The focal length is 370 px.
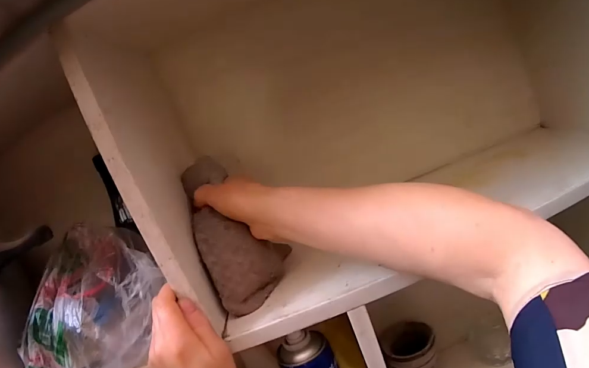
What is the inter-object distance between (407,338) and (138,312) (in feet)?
1.636

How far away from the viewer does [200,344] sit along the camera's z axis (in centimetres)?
29.1

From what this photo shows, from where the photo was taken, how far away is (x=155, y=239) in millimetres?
308

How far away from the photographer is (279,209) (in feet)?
1.111

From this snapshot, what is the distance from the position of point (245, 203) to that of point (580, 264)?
300 mm

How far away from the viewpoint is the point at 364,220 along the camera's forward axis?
285 millimetres

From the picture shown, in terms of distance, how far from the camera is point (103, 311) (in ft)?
1.097

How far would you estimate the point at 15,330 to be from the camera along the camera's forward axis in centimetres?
40.0

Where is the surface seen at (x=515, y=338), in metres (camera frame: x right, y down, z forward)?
(0.141, 0.088, 0.184)

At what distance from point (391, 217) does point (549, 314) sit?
13.9 centimetres

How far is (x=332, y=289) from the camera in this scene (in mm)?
345

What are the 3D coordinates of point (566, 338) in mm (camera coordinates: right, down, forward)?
(147, 72, 141)

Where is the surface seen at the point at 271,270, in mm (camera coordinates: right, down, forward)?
(-25, 96, 403)

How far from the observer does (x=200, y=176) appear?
16.39 inches

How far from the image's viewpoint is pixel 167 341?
0.288m
